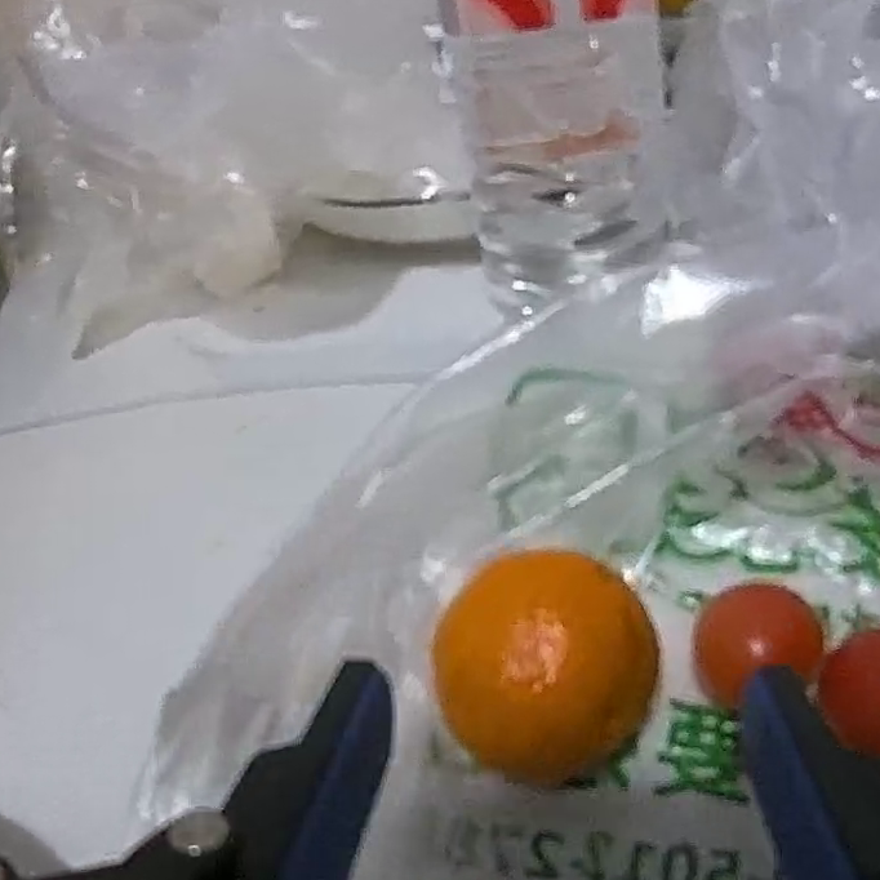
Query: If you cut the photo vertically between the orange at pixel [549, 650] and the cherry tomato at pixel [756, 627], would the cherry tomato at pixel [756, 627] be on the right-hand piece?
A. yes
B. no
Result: A
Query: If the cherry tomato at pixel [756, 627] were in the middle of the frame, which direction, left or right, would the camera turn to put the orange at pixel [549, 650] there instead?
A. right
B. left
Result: B
